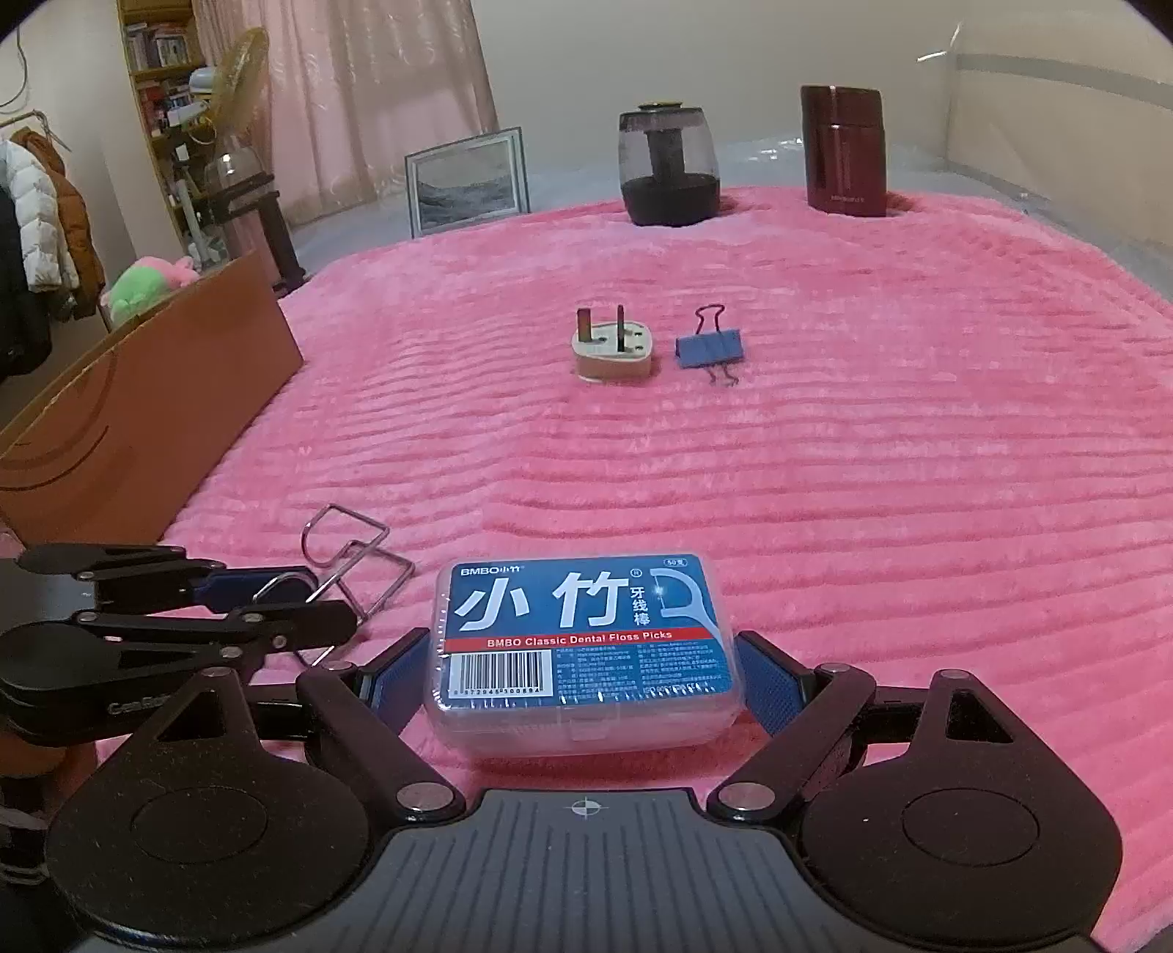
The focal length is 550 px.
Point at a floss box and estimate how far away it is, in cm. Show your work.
Position in the image: (578, 646)
Edge pixels: (430, 662), (733, 651)
Span in the image = sqrt((733 - 430)^2 + (662 - 651)^2) = 303 px
Real span: about 7.0 cm
Distance from the camera = focal length * real span / span in the image = 550 * 7.0 / 303 = 12.7 cm
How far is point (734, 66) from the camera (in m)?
1.000
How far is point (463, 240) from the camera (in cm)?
66.7
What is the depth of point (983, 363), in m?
0.284
